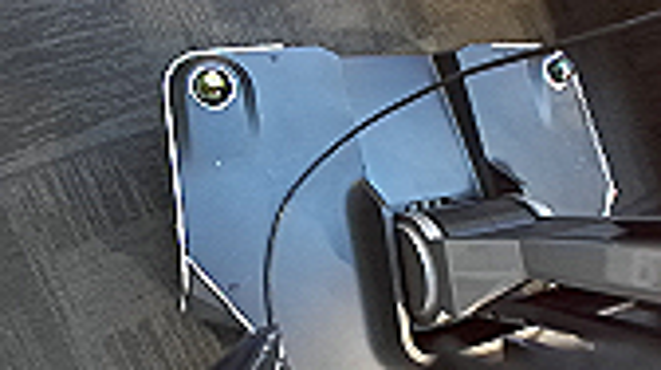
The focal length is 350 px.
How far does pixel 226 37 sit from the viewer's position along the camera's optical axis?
27.75 inches

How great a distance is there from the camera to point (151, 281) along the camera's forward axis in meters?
0.634

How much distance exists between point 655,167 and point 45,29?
60.68 inches

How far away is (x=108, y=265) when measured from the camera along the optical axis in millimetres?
616

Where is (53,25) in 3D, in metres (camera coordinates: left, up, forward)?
(0.484, 0.300, 0.620)

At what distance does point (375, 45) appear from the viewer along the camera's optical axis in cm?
80.4

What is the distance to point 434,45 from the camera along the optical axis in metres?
0.854

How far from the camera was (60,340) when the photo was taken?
1.931 ft

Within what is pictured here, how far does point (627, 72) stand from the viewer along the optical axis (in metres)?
1.031

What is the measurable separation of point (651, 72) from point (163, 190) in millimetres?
1372

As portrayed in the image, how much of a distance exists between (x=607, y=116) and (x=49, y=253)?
138.5cm

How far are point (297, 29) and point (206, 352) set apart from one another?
0.671 meters

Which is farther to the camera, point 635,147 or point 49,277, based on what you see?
point 635,147

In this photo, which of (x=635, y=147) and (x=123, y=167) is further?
(x=635, y=147)

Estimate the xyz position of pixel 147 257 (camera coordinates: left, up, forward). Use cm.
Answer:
(32.2, -11.4, 63.5)

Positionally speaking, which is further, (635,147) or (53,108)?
(635,147)

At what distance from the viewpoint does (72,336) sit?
59.4 centimetres

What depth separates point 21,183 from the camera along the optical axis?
589mm

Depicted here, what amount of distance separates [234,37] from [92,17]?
9.89 inches

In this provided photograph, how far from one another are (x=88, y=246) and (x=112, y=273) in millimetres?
62

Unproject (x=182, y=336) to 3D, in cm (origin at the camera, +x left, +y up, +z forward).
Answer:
(26.1, -25.9, 64.2)
